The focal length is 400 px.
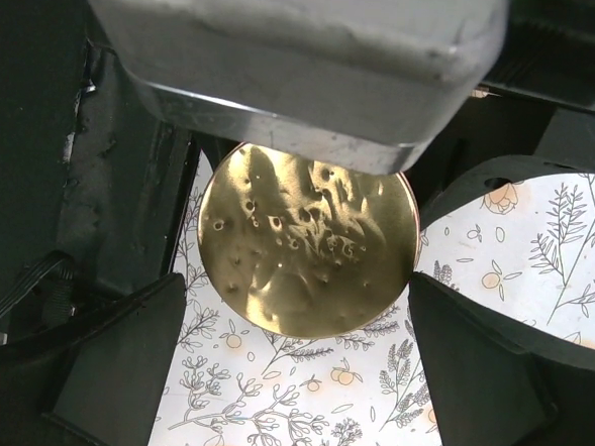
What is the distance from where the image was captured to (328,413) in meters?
0.24

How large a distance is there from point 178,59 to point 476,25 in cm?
3.0

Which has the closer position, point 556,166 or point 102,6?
point 102,6

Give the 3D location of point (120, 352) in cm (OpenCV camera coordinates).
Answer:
(-4.3, 3.2, 9.6)

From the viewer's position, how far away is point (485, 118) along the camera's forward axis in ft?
0.42

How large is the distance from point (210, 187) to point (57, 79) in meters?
0.12

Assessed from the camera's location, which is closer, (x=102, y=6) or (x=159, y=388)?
(x=102, y=6)

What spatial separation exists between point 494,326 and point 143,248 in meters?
0.19

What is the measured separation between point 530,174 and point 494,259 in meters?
0.10

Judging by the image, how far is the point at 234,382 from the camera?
0.787ft

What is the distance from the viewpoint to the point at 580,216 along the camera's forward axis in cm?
19.9

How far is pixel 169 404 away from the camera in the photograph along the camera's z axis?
24.8 cm

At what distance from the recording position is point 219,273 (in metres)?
0.17

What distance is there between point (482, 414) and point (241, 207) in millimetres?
104

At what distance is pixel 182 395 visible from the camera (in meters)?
0.24

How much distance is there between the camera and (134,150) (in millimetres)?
214

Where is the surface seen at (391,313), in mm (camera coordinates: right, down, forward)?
(52, 51, 220)

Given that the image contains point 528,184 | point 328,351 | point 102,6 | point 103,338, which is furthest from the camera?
point 328,351

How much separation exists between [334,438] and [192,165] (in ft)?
0.61

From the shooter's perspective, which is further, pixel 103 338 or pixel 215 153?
pixel 215 153

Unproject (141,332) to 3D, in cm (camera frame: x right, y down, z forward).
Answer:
(-4.3, 3.0, 10.8)

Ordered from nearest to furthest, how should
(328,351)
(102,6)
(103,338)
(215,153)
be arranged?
1. (102,6)
2. (103,338)
3. (215,153)
4. (328,351)

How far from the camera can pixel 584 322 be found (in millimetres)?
211
